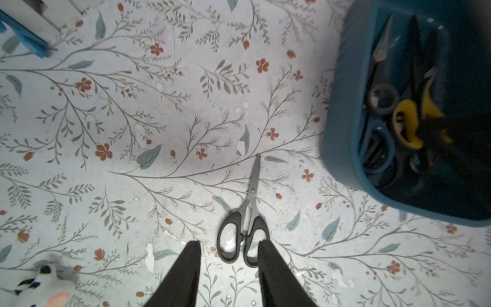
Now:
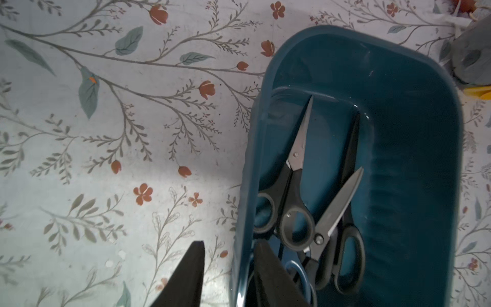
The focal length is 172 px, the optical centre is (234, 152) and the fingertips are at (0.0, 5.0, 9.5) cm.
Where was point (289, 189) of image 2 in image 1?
[374, 75]
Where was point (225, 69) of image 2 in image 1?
out of view
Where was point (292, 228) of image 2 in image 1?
[378, 103]
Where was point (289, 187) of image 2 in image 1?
[375, 73]
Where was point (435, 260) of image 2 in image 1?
out of view
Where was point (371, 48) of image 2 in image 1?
out of view
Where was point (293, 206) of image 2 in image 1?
[379, 84]
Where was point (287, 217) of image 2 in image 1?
[373, 95]
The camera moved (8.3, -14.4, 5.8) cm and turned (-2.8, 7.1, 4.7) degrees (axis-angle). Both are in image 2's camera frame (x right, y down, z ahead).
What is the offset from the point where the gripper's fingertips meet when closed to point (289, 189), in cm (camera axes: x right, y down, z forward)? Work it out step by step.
Match in image 1: (374, 75)
Lens distortion: small
Corrected for the turn = (374, 75) rotated by (2.8, -7.1, -4.7) degrees = (338, 62)
Parallax in y = 62 − 189 = -127 px
Pixels from centre = 62 − 152 = -90 px
Depth = (focal length × move down − pixels from centre × move ahead) ÷ parallax = (172 × (-14.4) − (-90) × 5.8) ÷ (-127) = (-2476.8 − (-522)) ÷ (-127) = -1954.8 ÷ (-127) = 15.4 cm
Right of the camera = (x − centre x) × depth ÷ focal length = (289 − 234) × 15.4 ÷ 172 = 4.9 cm
Down from the camera = (y − centre y) × depth ÷ focal length = (189 − 152) × 15.4 ÷ 172 = 3.3 cm
Offset = (right, down, depth) − fingertips = (4.9, 3.3, 15.4) − (0.0, 5.0, 9.5) = (4.9, -1.7, 5.9) cm
Between the fingers? no
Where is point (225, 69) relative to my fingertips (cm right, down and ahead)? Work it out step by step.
Match in image 1: out of view, so can't triangulate
Depth by eye ≈ 16.4 cm
Right of the camera ≈ -0.8 cm
Down from the camera ≈ -7.3 cm
Offset = (right, down, depth) − fingertips = (-0.8, -7.3, 16.4) − (0.0, 5.0, 9.5) = (-0.8, -12.3, 6.9) cm
Between the fingers? no
